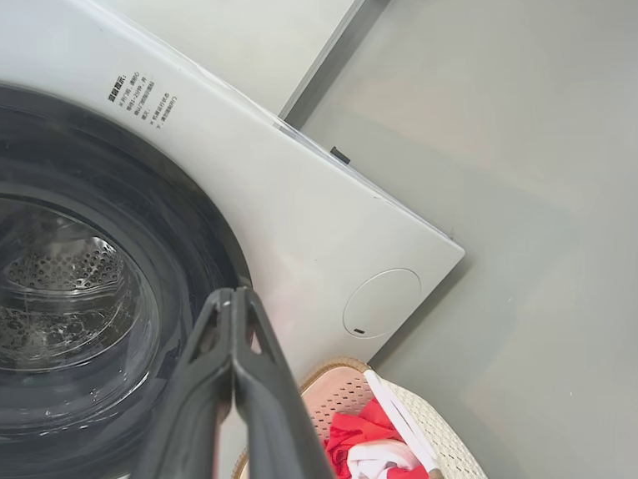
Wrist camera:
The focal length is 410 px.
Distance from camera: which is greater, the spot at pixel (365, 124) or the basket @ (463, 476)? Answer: In terms of distance to the camera, between the spot at pixel (365, 124) and the basket @ (463, 476) the larger belongs to the spot at pixel (365, 124).
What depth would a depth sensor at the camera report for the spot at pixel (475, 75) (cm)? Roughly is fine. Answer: The distance between the lens and the spot at pixel (475, 75) is 71 cm.
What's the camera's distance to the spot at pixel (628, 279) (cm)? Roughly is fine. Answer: The spot at pixel (628, 279) has a depth from the camera of 44 cm.
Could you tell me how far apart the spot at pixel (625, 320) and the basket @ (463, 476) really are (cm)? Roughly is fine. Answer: The basket @ (463, 476) lies at a distance from the spot at pixel (625, 320) of about 21 cm.
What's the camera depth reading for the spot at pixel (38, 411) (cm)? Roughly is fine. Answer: The distance between the camera and the spot at pixel (38, 411) comes out to 43 cm.
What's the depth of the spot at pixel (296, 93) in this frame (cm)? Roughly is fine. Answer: The camera depth at the spot at pixel (296, 93) is 102 cm.
